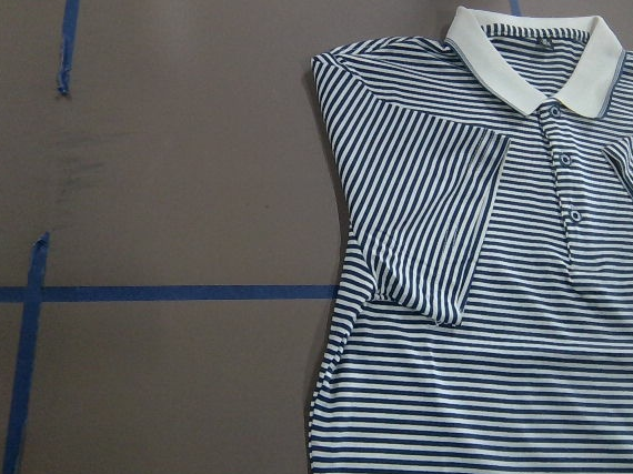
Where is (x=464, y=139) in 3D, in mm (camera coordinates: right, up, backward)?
(123, 81, -428)

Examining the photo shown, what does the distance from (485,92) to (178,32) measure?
0.269 m

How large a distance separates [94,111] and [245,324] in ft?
0.634

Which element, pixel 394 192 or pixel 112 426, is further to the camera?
pixel 394 192

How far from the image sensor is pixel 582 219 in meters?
0.425

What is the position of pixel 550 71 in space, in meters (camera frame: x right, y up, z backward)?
(0.220, 0.156, -0.488)

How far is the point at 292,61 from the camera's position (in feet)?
1.415

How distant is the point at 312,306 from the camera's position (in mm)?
360

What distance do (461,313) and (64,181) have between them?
29.3cm

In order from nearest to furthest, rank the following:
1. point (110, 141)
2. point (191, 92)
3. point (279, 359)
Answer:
point (279, 359), point (110, 141), point (191, 92)

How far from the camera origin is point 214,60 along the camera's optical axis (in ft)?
1.363

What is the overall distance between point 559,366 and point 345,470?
0.175m

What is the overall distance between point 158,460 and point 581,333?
31.1 cm

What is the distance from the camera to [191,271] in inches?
13.84

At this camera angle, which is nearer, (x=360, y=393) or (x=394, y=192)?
(x=360, y=393)

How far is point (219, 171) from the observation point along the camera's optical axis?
0.382m

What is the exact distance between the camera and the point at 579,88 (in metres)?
0.477

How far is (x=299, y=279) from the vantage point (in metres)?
0.365

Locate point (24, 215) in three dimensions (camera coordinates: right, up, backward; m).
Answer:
(-0.194, 0.014, -0.342)

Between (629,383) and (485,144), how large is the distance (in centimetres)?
21.1

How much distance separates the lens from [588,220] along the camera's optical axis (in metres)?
0.426

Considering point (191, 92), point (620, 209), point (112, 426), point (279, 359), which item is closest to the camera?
point (112, 426)

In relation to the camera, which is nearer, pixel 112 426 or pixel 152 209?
pixel 112 426
